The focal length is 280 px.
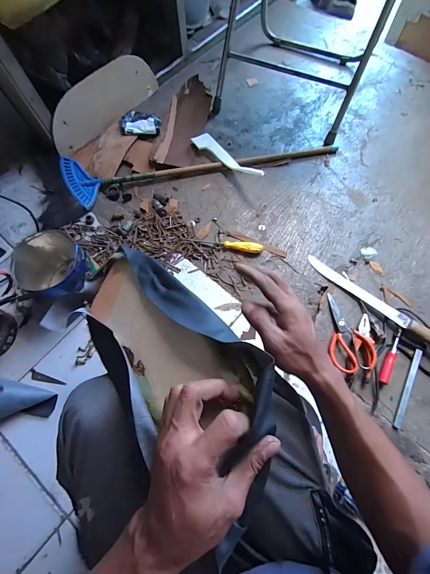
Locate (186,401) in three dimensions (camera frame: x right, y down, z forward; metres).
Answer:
(-0.024, 0.098, 0.242)

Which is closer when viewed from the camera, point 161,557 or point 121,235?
point 161,557

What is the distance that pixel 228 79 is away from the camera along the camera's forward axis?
0.99 metres

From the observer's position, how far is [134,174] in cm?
86.4

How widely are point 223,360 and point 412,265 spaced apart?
0.73m

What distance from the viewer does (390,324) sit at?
70.4 cm

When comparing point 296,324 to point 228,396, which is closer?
point 228,396

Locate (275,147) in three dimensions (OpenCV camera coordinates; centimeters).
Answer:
(19.8, -45.5, 92.2)

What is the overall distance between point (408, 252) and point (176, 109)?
858 mm

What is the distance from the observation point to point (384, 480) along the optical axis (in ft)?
0.96

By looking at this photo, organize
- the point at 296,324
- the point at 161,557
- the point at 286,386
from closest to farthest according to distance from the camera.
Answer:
the point at 161,557
the point at 296,324
the point at 286,386

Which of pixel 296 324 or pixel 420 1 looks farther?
pixel 420 1

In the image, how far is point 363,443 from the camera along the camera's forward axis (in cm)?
30.4

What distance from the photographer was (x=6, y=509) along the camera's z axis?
579 mm

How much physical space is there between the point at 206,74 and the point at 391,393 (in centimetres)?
117.8

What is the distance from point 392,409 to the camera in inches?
25.59

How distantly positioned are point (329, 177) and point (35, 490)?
109.3cm

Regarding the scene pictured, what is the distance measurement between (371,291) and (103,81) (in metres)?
1.02

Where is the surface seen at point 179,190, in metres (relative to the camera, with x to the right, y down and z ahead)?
(-0.112, -0.301, 0.876)

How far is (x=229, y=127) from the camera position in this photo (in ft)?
3.13

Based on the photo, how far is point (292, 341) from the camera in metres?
0.32

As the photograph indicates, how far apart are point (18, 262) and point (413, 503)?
0.77 meters

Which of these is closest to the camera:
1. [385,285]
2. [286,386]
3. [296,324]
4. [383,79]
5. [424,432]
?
[296,324]
